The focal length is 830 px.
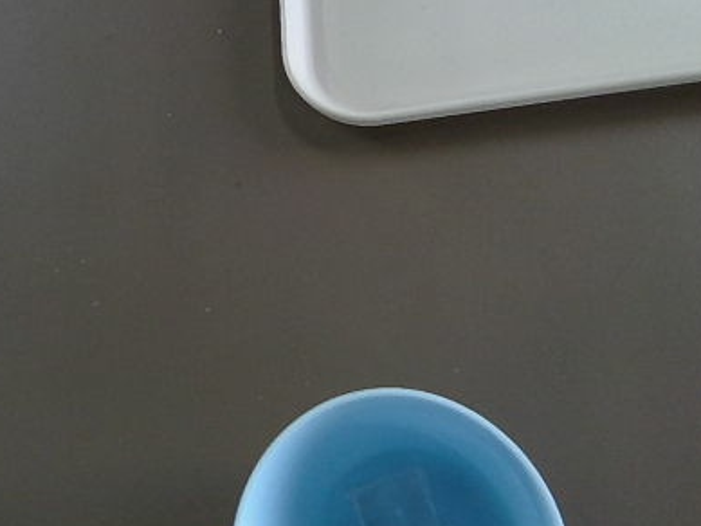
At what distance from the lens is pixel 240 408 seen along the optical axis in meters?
0.29

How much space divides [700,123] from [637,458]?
117mm

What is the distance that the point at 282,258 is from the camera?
306mm

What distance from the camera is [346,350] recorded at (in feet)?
0.96

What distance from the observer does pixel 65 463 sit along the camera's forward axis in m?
0.30

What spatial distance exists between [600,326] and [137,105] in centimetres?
19.5

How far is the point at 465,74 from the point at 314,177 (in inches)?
2.72

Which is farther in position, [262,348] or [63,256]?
[63,256]

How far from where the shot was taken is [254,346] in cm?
29.9

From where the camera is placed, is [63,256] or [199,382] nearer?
[199,382]

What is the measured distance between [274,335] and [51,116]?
0.14m

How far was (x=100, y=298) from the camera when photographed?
0.31 metres

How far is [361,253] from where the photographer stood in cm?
30.3

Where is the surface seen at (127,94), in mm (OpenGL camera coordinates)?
(-93, 70, -336)

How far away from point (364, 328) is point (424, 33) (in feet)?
0.39

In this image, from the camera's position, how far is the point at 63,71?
0.34 meters

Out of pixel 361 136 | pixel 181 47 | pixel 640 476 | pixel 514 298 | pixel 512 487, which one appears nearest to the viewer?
pixel 512 487

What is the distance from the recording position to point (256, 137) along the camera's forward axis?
0.32m

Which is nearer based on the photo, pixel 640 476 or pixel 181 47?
pixel 640 476

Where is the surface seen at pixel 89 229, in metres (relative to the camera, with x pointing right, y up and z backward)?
(-0.103, 0.013, -0.321)

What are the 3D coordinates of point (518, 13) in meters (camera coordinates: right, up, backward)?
(0.064, 0.095, -0.320)

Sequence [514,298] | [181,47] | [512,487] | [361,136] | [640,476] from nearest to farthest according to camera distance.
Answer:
[512,487] → [640,476] → [514,298] → [361,136] → [181,47]

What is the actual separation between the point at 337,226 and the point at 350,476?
0.310 feet
